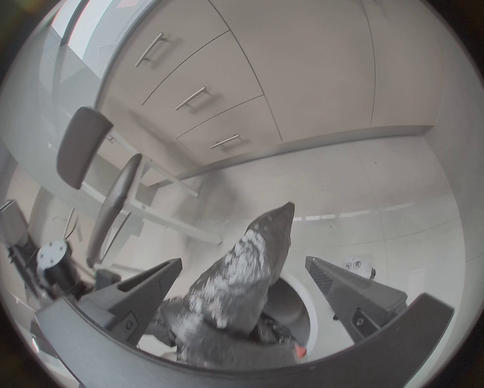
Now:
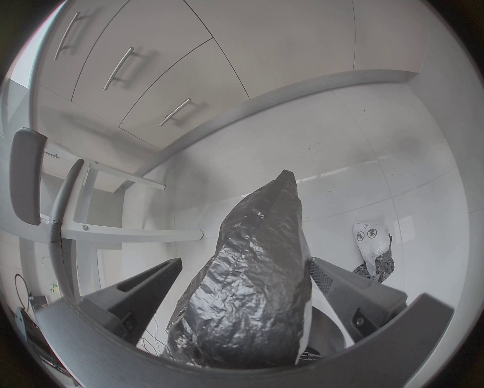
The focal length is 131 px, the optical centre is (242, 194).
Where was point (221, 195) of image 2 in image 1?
[244, 213]
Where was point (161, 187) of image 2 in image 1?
[195, 194]
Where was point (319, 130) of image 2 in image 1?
[333, 176]
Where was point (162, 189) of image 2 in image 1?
[195, 197]
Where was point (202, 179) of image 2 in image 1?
[232, 197]
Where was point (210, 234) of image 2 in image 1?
[228, 241]
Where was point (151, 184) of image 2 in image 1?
[187, 189]
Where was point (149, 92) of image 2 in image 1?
[209, 121]
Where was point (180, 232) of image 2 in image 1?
[206, 233]
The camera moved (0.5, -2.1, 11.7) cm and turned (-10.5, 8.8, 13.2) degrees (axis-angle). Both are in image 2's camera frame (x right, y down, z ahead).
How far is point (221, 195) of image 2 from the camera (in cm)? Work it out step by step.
Same point in image 1: (244, 213)
Lens distortion: small
Without the rotation = (244, 213) rotated by (10.5, -8.8, -13.2) degrees = (226, 190)
Disparity in x = 226 - 221 = 5 px, too small to triangulate
Depth by eye ≈ 47.7 cm
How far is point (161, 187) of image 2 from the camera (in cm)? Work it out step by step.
Same point in image 1: (195, 194)
Lens distortion: too large to triangulate
Depth by eye ≈ 63.1 cm
